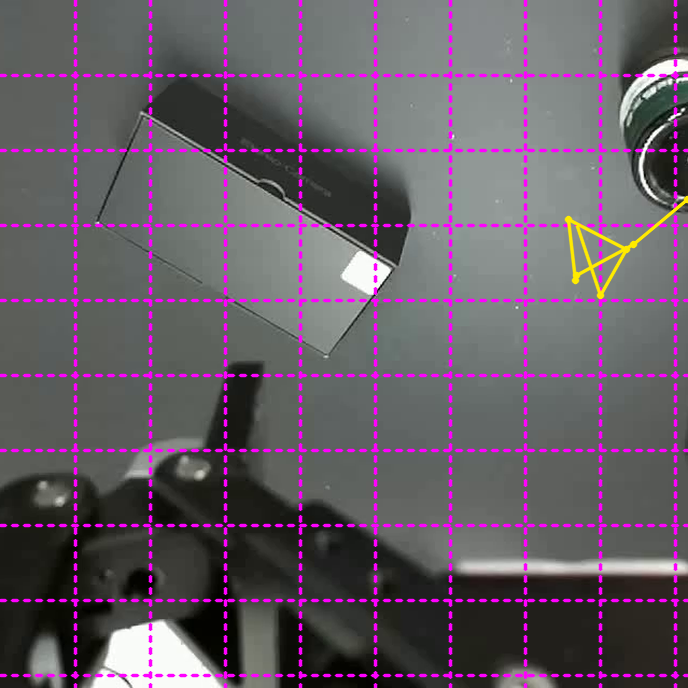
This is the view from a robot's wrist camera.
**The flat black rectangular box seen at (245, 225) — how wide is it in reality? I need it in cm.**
13.1 centimeters

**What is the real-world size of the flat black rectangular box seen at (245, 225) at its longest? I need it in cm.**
19.9 centimeters

